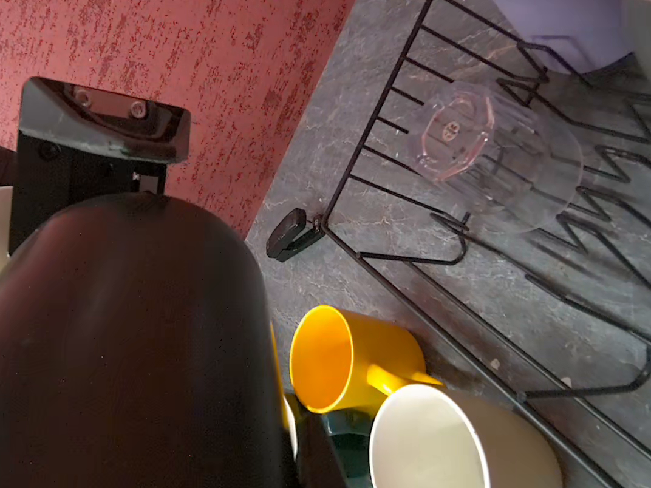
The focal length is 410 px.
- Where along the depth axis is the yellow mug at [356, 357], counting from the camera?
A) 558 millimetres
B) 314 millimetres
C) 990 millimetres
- B
